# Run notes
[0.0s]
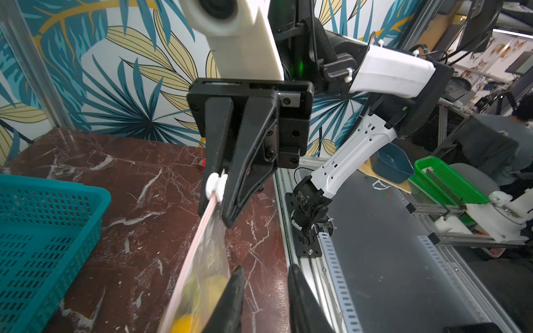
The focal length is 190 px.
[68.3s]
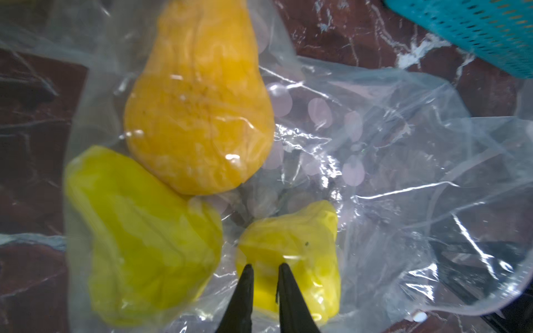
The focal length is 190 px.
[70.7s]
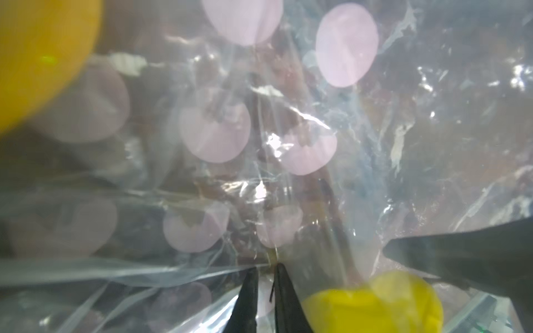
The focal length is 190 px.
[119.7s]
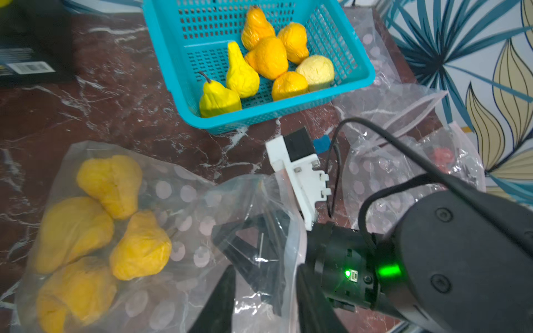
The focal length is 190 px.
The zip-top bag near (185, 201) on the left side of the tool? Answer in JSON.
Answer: {"estimate": true}
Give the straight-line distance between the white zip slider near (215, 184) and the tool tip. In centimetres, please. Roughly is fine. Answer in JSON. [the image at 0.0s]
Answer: {"estimate_cm": 5}
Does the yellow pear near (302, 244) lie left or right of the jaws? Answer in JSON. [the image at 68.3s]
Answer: {"estimate": "right"}
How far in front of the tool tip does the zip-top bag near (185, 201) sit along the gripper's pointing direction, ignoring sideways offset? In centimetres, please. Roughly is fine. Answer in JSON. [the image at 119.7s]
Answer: {"estimate_cm": 19}
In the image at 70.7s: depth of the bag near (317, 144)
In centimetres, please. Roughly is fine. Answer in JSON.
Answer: {"estimate_cm": 10}
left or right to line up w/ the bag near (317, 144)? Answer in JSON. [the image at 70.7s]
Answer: {"estimate": "right"}
